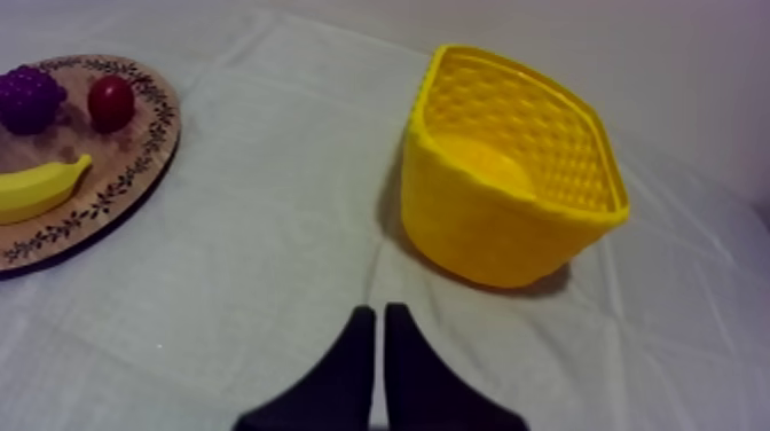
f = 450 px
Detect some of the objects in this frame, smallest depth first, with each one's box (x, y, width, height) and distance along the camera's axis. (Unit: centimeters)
yellow toy banana: [0, 155, 92, 70], 24.7 cm
brown wooden plate: [0, 55, 181, 220], 31.9 cm
red toy fruit: [88, 75, 46, 58], 32.6 cm
yellow basket: [402, 46, 227, 242], 46.4 cm

